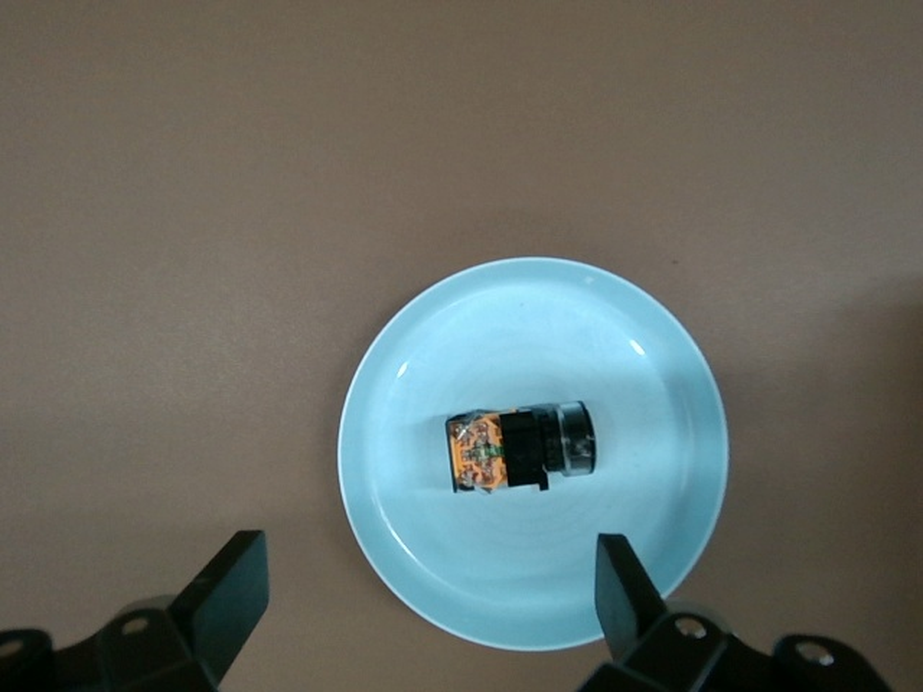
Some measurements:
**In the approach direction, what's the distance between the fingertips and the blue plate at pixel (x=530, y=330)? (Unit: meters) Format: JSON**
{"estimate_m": 0.122}

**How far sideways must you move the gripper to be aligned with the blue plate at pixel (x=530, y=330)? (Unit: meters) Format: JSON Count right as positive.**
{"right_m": 0.042}

